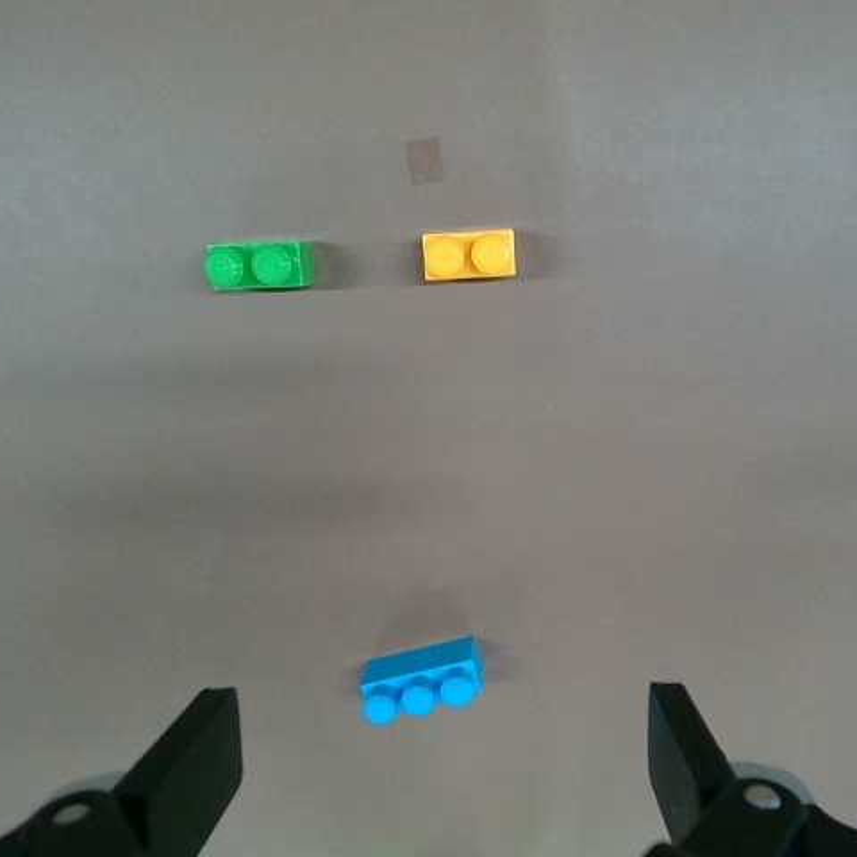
Question: My fingers need to get to the green plastic brick. Left or right, up or down, forward or back, by how much each? Measure in cm.
Answer: 14.4 centimeters to the left, 15.1 centimeters up and 31.2 centimeters forward.

Question: wrist view, how much up or down to line the jaws with the yellow block? Measure in cm.
Answer: 15.6 centimeters up.

Question: Give the along-axis distance from the fingertip plane to the yellow block. Measure in cm.
Answer: ~30.9 centimeters.

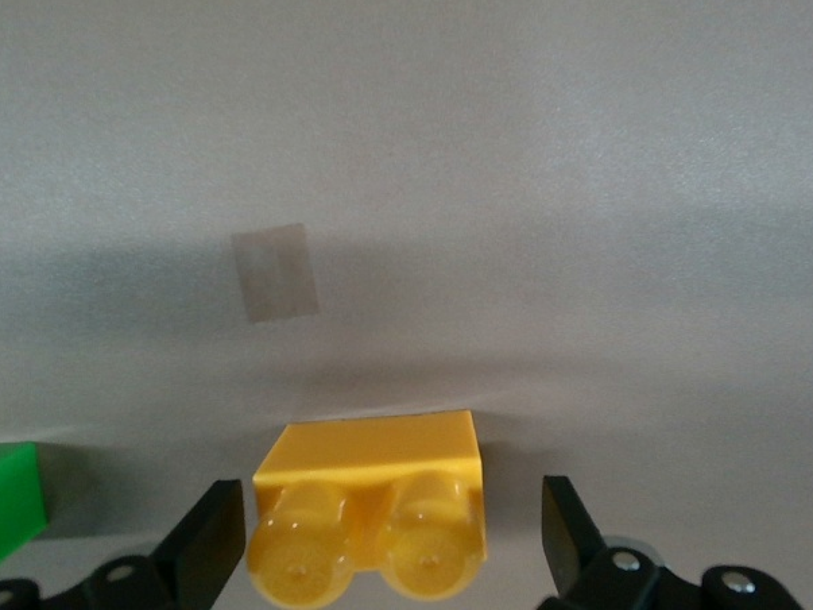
Question: My fingers need to get to the green plastic brick. Left or right, up or down, forward or back, by how much each? Measure in cm.
Answer: 12.2 centimeters to the left, 0.3 centimeters down and 0.2 centimeters forward.

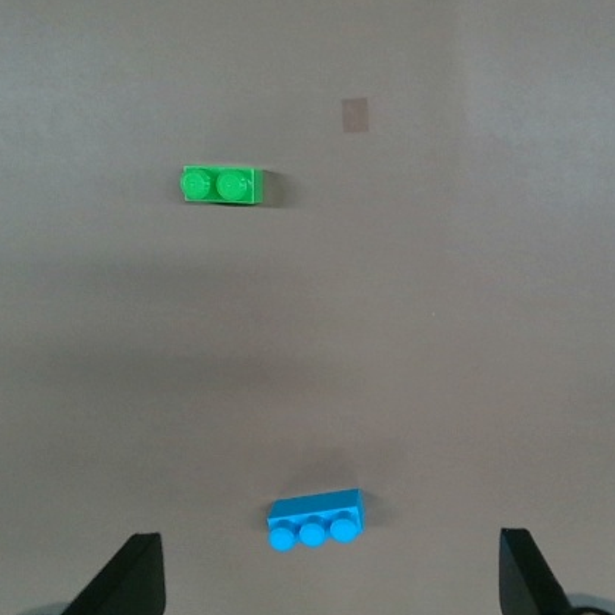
Question: My fingers need to get to the green plastic brick. Left or right, up or down, forward or back, by how much each? Measure in cm.
Answer: 13.4 centimeters to the left, 15.6 centimeters up and 34.5 centimeters forward.

